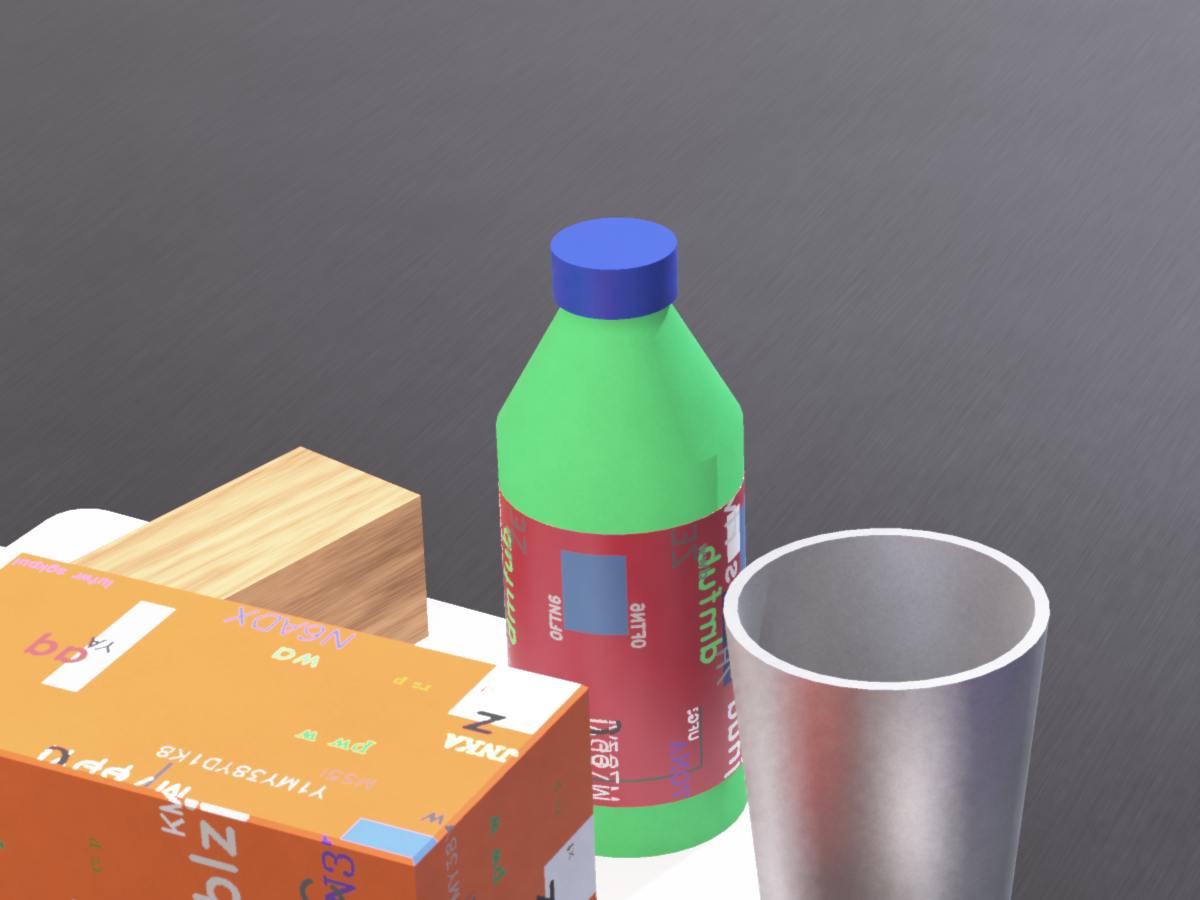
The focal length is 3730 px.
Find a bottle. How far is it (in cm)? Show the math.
Location: (629, 536)
Edges: (611, 218), (635, 857)
Apparent span = sqrt((635 - 611)^2 + (857 - 218)^2) = 639 px
True span: about 16.1 cm
Depth = focal length * true span / apparent span = 3730 * 16.1 / 639 = 94.0 cm
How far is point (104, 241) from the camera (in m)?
1.280
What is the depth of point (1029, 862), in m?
0.924
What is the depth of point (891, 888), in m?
0.808
